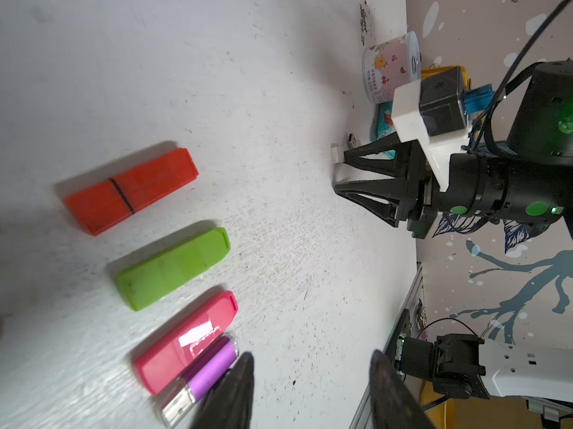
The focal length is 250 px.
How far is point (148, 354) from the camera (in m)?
0.120
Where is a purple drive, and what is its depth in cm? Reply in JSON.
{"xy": [205, 372], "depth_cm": 14.3}
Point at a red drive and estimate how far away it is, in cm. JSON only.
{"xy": [130, 192], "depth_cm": 11.0}
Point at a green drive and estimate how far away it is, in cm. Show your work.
Location: (173, 268)
Edges: (165, 249), (185, 283)
Size in pixels = √((185 − 165)² + (283 − 249)²) = 39 px
Physical size ≈ 2.0 cm
Depth = focal length × physical size ÷ size in pixels = 250 × 2.0 ÷ 39 = 12.8 cm
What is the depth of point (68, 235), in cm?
10.0
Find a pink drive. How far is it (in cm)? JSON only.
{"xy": [186, 341], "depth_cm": 13.3}
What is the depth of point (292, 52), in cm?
21.9
